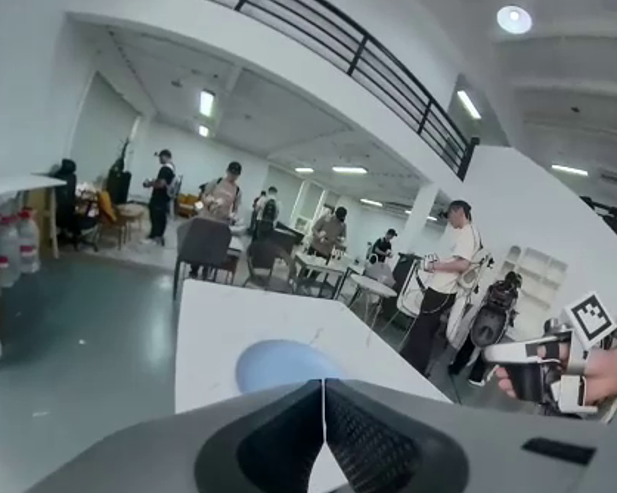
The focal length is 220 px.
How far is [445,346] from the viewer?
274.4cm

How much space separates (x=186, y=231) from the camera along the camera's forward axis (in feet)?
5.32

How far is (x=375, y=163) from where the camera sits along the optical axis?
4.54 m

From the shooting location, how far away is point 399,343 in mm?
2491

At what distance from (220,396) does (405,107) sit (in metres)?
4.07

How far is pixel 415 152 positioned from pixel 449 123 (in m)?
1.35

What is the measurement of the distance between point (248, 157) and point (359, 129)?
391.1 centimetres

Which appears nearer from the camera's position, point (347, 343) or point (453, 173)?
point (347, 343)

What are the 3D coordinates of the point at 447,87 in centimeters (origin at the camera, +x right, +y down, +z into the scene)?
(259.8, -312.4, 340.9)

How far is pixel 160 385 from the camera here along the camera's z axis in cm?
99.4

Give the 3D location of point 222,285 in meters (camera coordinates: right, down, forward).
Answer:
(-0.321, 0.141, 0.790)

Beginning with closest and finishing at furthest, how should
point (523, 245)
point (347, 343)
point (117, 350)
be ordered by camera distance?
1. point (347, 343)
2. point (117, 350)
3. point (523, 245)

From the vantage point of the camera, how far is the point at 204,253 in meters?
1.76

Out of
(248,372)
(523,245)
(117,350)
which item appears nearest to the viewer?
(248,372)

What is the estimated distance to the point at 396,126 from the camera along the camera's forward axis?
286.6cm

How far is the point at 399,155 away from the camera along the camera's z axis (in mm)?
3096

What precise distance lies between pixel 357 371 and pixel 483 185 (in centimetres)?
453.9

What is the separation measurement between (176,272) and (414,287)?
2.90 meters

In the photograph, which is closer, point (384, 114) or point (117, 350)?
point (117, 350)

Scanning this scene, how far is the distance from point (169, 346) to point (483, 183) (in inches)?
202.08

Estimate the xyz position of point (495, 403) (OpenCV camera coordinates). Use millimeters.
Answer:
(2016, 1652, 1590)

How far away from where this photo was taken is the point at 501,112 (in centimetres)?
386.8

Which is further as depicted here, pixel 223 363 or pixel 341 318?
pixel 341 318
